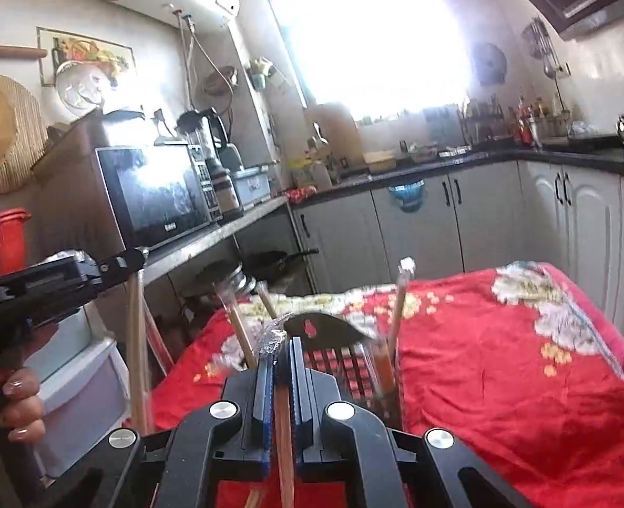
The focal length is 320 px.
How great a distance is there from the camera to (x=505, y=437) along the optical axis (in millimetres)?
239

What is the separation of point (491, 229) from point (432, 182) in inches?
16.24

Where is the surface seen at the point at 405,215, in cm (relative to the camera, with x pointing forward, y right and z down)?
(159.5, 47.9, -19.9)

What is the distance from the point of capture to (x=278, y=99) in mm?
2057

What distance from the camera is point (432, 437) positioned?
0.227 ft

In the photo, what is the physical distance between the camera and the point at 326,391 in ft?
0.305

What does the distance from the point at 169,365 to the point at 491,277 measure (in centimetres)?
68.5

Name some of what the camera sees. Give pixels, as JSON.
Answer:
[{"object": "black basket", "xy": [351, 361]}]

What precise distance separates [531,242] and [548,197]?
1.239ft

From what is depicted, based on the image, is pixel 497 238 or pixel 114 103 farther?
pixel 497 238

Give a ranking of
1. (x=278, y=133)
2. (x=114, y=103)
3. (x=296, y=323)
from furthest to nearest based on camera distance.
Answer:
(x=278, y=133) → (x=114, y=103) → (x=296, y=323)

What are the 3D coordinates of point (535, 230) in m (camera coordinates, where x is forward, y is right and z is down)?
(1.374, 1.164, -0.133)

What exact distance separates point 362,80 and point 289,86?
0.508 meters

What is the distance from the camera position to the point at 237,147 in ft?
6.172

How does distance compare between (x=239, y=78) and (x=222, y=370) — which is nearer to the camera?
(x=222, y=370)

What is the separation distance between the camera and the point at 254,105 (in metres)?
1.821

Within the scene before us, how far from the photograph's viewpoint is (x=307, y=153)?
82.38 inches

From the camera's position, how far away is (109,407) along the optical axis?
482 mm
